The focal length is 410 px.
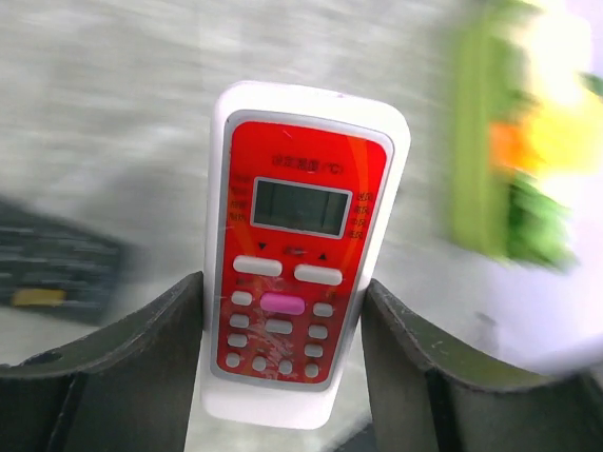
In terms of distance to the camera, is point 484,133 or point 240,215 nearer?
point 240,215

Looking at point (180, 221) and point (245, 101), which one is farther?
point (180, 221)

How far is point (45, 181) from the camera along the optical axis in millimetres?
214

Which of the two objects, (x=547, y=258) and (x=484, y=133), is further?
(x=547, y=258)

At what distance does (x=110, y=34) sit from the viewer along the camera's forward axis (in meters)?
0.24

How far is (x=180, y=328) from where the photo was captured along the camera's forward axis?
0.11 meters

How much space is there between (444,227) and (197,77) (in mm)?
418

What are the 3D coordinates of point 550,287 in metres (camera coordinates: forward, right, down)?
(0.726, 0.444, 0.109)

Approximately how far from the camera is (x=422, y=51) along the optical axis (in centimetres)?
53.5

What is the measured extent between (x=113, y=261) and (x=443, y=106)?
46.9 cm

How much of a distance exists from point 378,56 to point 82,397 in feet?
1.52

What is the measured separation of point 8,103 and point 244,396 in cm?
18.0

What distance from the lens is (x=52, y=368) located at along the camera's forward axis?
0.223 feet

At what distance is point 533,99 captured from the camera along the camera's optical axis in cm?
50.3

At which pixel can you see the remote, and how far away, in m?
(306, 208), 0.117 m

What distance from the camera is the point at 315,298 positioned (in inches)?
5.17

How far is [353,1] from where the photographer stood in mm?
414

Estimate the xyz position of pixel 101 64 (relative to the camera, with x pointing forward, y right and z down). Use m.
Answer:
(0.233, -0.113, -0.091)
